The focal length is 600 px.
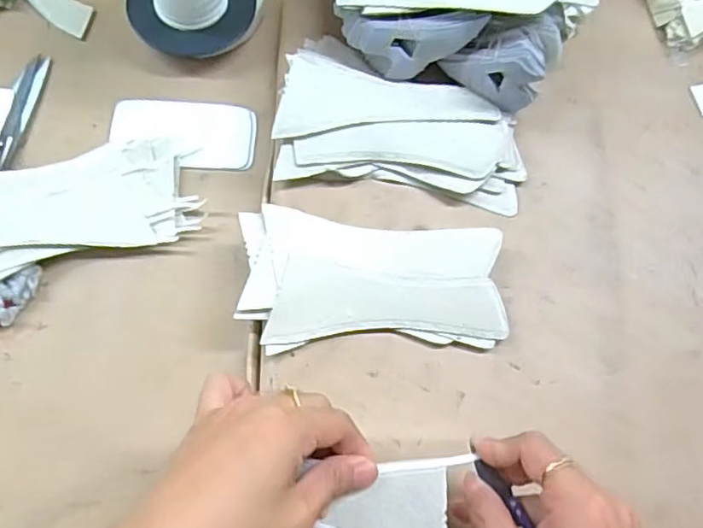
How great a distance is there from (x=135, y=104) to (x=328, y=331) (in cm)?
23.4

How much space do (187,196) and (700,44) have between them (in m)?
0.418

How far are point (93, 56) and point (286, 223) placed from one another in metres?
0.226

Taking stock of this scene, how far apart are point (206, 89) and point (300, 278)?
0.188 metres

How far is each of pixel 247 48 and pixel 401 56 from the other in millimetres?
136

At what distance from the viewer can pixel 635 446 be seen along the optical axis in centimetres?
39.0

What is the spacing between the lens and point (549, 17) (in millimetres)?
411

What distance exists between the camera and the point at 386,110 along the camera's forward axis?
416mm

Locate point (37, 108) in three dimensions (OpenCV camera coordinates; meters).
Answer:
(-0.240, -0.119, 0.459)

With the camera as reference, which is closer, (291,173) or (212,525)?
(212,525)

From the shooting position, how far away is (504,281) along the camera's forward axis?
0.417 metres

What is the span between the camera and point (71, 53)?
18.73 inches

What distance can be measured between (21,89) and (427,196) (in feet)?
1.046

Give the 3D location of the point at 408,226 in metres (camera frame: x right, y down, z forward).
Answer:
(0.040, -0.026, 0.421)

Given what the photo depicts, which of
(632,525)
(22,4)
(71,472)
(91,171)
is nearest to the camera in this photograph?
(632,525)

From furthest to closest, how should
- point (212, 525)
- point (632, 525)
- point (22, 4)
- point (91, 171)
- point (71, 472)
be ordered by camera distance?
point (22, 4) > point (91, 171) > point (71, 472) > point (632, 525) > point (212, 525)

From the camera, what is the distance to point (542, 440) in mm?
304

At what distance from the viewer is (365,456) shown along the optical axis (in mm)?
303

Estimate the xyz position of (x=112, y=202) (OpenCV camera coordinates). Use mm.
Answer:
(-171, -44, 429)

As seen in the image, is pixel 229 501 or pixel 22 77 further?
pixel 22 77

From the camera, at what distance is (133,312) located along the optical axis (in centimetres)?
42.4

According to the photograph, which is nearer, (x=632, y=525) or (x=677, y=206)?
(x=632, y=525)

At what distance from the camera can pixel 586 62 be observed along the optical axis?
46.5cm
